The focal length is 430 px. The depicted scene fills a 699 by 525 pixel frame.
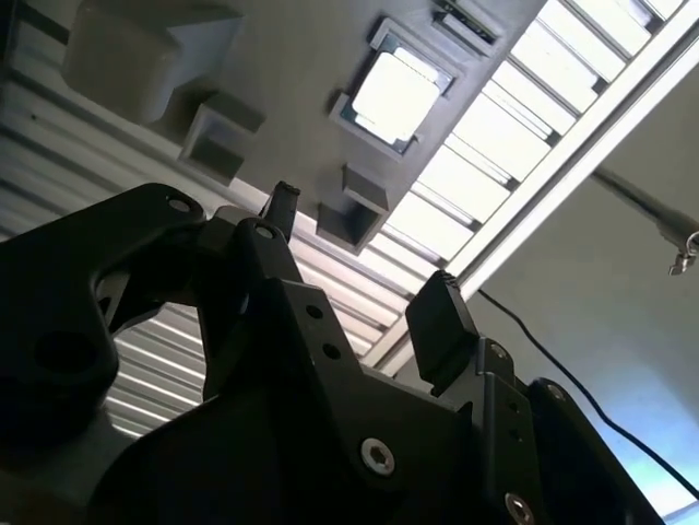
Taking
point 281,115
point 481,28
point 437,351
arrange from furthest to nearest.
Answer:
point 281,115 > point 481,28 > point 437,351

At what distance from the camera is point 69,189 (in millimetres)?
307

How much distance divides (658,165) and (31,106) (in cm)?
70.2

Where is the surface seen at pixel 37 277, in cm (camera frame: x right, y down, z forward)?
(-4.8, 0.2, 6.7)

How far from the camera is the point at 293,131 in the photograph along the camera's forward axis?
0.924 feet

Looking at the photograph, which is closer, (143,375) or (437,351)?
(437,351)

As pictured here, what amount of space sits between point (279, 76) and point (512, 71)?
0.146m

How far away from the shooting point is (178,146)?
11.45 inches

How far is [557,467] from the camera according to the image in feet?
0.314

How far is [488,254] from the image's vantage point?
339 mm

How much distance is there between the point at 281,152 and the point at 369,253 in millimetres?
103

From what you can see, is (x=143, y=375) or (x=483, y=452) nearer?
(x=483, y=452)

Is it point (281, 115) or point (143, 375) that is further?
point (143, 375)

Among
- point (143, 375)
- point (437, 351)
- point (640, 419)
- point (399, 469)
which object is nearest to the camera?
point (399, 469)

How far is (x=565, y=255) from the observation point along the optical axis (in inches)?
27.62

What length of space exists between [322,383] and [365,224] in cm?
22.2

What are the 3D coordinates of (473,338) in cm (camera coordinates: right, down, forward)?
(3.5, 2.2, 12.3)

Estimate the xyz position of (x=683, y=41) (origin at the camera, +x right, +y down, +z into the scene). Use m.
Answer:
(0.204, -0.134, 0.261)

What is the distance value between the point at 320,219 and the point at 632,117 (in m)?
0.218

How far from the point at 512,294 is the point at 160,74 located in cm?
59.2

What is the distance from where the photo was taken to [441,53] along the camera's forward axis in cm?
25.5

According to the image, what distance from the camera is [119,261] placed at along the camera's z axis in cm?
7.9

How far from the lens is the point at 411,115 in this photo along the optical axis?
0.262m
